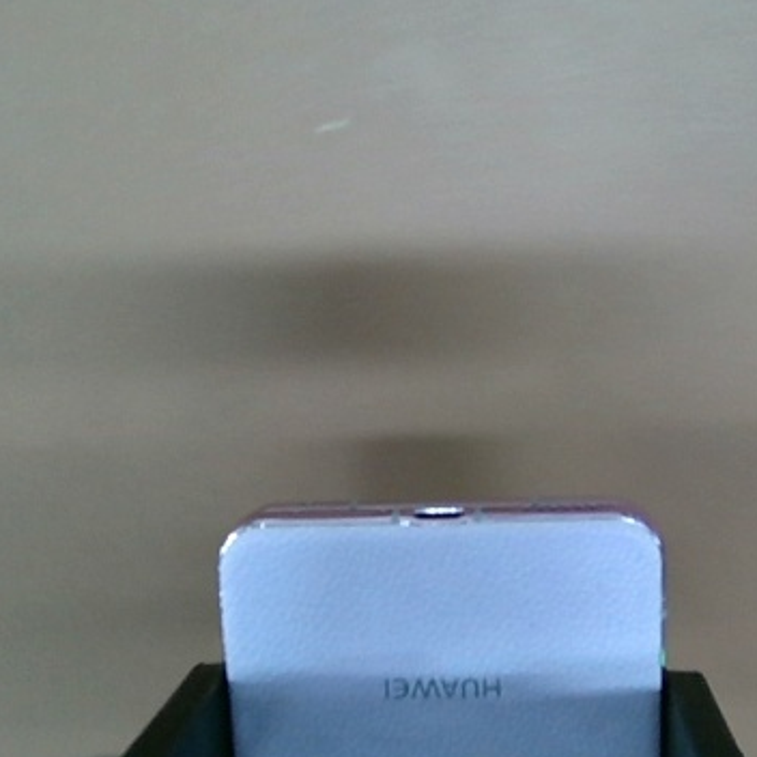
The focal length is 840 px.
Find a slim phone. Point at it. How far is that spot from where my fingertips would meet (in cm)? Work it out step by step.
Where the fingertips would meet: at (449, 698), depth ≈ 16.4 cm
Slim phone: at (444, 665), depth ≈ 13.3 cm
Forward = object depth − fingertip depth = 13.3 − 16.4 = -3.1 cm
Right of the fingertips ≈ 0.1 cm
Down from the fingertips ≈ -1.7 cm
Straight-line distance = √(forward² + right² + down²) = √((-3.1)² + 0.1² + (-1.7)²) = 3.5 cm
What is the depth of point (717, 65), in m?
0.214
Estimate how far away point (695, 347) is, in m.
0.233
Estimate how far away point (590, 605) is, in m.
0.133
